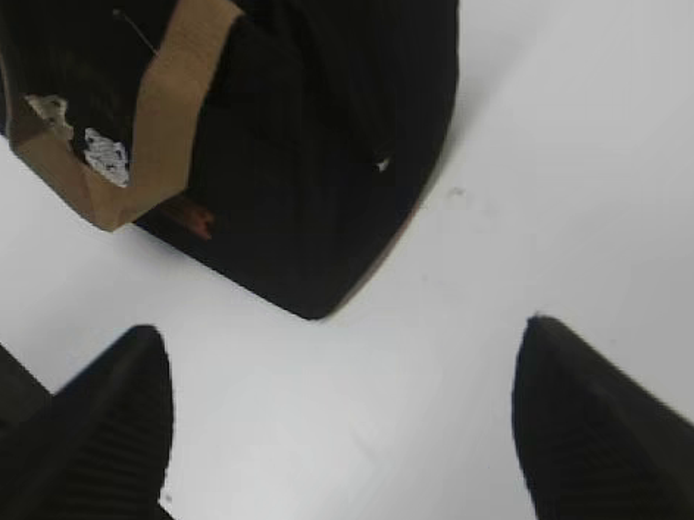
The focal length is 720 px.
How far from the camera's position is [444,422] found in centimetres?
34.7

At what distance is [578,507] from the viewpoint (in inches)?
3.80

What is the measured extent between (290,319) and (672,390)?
18.8cm

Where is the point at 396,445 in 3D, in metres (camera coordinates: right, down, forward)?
(0.023, 0.088, 0.345)

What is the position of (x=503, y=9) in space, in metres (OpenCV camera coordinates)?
(0.096, -0.154, 0.437)

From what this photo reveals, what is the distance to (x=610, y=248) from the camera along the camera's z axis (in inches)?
14.70

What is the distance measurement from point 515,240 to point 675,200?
3.45 inches

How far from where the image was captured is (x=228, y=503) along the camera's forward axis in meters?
0.34

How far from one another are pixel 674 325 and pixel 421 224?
0.441 ft

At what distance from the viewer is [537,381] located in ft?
0.36

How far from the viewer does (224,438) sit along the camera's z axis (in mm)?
351

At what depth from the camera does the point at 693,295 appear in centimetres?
36.2

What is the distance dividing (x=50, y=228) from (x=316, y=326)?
0.16 m

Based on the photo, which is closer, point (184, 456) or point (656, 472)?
point (656, 472)

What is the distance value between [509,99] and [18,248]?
28.7 cm

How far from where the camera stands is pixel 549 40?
42.6 centimetres

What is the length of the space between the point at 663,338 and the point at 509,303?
75mm

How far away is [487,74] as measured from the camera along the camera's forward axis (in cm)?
42.0

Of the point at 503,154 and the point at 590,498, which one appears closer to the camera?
the point at 590,498

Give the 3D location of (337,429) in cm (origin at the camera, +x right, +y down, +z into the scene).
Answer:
(-0.5, 8.1, 34.9)

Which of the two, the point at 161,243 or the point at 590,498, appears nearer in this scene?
the point at 590,498
